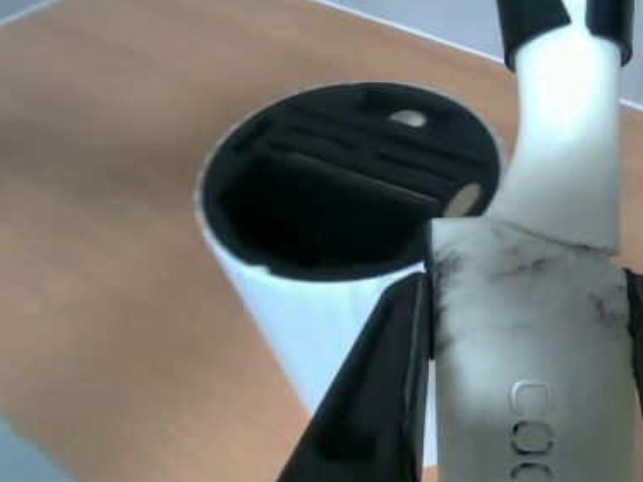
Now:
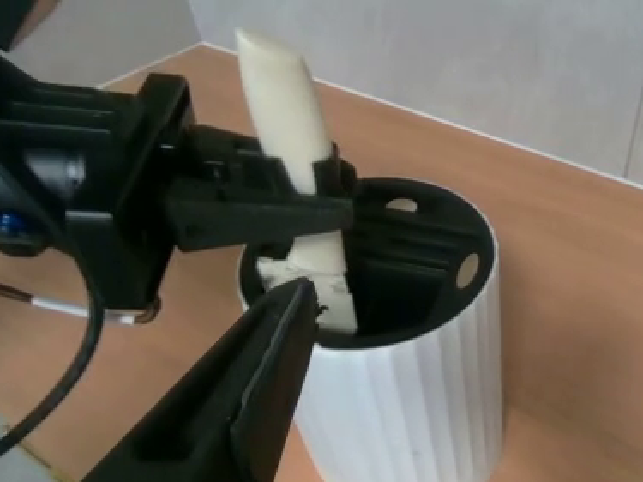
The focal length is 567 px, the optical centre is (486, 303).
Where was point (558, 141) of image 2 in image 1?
hidden
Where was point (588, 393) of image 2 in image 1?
hidden
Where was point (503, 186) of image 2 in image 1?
[501, 113]
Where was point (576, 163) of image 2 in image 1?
hidden
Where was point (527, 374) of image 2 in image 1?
hidden
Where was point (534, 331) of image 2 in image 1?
hidden
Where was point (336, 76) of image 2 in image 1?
out of view
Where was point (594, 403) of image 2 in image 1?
hidden
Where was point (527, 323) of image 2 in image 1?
hidden
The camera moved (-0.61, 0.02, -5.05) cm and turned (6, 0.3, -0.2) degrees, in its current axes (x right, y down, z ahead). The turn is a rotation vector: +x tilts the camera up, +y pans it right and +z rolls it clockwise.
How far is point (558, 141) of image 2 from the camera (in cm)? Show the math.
Match in image 1: hidden, so can't triangulate
Depth by eye ≈ 71.4 cm
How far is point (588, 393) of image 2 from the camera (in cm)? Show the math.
Match in image 1: hidden, so can't triangulate
Depth by eye ≈ 48.6 cm
